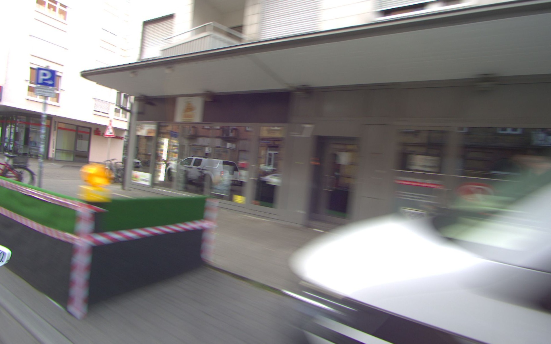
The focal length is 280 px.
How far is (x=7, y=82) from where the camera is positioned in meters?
17.4

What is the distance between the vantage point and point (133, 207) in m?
7.72

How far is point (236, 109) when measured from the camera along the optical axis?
8.16 metres

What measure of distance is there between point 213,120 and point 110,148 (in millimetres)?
21367

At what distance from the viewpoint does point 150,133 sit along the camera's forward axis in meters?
10.2

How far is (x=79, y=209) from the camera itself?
674cm

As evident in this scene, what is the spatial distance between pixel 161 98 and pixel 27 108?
48.6 feet

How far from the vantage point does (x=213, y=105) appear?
8603 millimetres

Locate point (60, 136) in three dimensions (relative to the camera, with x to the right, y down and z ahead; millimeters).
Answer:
(-17199, -3273, 22503)

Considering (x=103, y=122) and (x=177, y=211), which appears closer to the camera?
(x=177, y=211)

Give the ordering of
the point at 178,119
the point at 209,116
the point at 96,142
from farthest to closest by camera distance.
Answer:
1. the point at 96,142
2. the point at 178,119
3. the point at 209,116

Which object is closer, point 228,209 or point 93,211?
point 93,211

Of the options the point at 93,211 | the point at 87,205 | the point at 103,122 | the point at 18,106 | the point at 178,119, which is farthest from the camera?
the point at 103,122

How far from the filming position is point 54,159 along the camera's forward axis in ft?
72.1

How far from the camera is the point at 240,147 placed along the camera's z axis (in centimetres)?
1450

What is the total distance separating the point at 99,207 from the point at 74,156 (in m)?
20.2

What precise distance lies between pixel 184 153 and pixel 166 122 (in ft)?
4.19

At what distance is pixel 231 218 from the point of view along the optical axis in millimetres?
7533

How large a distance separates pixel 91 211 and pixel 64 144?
20.8 meters

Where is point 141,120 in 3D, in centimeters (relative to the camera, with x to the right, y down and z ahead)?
(-503, -214, 1057)

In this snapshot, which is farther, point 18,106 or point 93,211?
point 18,106

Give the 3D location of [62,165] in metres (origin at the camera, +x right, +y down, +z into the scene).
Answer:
(-15.59, -1.00, 20.58)

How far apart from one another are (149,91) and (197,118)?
2.14 meters
